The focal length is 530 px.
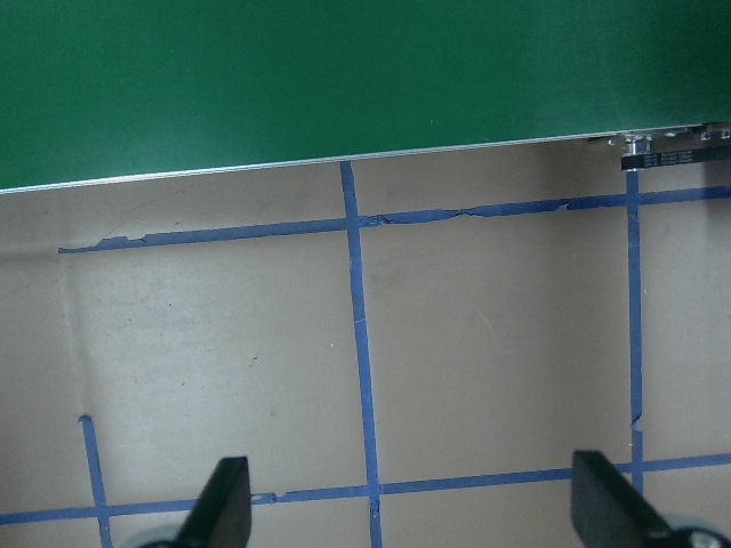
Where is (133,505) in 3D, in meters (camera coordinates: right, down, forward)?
(-0.210, 0.207, 0.474)

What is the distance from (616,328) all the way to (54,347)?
0.484m

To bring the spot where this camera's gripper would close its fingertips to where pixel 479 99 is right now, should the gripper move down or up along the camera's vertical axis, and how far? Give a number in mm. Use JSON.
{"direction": "up", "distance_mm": 177}

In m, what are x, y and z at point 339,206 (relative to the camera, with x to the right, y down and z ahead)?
(-0.023, -0.057, 0.443)

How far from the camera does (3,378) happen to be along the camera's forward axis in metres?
0.459

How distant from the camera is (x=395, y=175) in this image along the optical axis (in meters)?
0.440

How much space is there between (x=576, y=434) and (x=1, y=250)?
519 mm

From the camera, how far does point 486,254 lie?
1.473ft

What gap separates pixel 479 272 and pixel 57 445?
39.9 cm

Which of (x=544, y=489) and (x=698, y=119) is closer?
(x=698, y=119)

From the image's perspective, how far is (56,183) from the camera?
1.202 feet

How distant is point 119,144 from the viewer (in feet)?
1.193

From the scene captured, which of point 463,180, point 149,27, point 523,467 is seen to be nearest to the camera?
point 149,27

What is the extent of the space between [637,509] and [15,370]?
50.2cm

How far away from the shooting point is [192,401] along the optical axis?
463 mm

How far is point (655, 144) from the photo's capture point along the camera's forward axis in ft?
1.298

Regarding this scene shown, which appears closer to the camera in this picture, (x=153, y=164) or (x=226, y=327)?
(x=153, y=164)

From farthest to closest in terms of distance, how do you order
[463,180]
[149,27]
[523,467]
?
1. [523,467]
2. [463,180]
3. [149,27]

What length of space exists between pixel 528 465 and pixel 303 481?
0.201m

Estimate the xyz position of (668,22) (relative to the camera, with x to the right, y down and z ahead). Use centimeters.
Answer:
(20.5, -17.2, 35.9)

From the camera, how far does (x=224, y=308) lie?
0.453 m

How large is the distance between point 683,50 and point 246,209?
0.342 metres

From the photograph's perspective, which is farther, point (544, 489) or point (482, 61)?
point (544, 489)

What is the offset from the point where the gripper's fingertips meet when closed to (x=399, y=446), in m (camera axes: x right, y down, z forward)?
(0.016, 0.095, 0.310)

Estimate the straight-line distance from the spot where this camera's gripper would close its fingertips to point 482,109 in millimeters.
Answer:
274

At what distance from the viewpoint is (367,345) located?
0.458 meters

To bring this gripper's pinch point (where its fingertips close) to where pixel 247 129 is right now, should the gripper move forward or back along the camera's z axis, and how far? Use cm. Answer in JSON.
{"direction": "forward", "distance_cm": 20.3}
